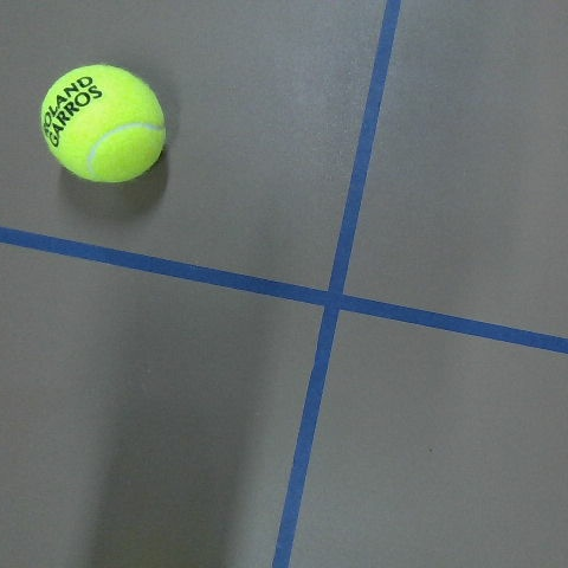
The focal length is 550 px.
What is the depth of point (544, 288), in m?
0.371
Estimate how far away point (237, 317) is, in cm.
35.6
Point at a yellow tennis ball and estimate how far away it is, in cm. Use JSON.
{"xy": [102, 117], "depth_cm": 30.3}
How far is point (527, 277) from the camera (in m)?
0.371
